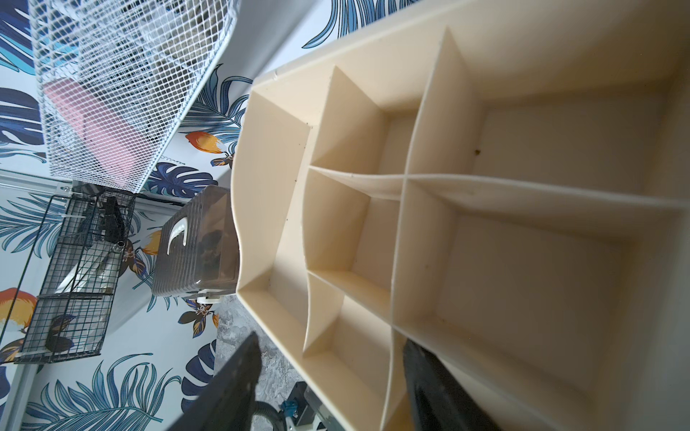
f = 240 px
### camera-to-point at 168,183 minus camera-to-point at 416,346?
609 mm

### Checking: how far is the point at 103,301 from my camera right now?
560 mm

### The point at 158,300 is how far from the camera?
721 mm

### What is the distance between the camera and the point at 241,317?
678 mm

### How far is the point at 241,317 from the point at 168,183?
414 mm

